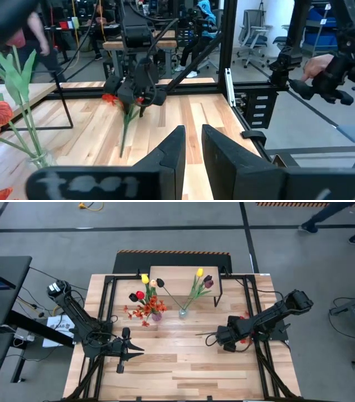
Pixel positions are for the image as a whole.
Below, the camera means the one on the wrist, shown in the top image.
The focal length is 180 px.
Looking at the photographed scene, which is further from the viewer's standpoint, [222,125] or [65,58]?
[65,58]

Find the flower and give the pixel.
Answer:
(124,125)

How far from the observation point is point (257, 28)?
11.720ft

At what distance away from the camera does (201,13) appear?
6.296 feet

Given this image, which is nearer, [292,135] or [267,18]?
[292,135]

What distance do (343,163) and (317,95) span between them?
4.498 feet

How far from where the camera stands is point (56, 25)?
3.875 metres

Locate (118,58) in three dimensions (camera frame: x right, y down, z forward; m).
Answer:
(-0.669, -0.485, 1.991)

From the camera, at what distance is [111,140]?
49.6 cm

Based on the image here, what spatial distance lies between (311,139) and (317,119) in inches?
17.93

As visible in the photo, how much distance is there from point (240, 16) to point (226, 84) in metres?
3.762

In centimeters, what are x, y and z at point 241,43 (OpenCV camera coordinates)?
(135.6, -125.2, 385.7)

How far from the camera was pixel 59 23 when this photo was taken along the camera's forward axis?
12.507 ft

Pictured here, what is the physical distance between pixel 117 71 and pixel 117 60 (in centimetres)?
13.1

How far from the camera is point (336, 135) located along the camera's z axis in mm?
1832

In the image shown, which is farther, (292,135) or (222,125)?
(292,135)

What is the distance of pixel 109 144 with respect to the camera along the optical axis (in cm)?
48.0

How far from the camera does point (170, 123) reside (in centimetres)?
56.2
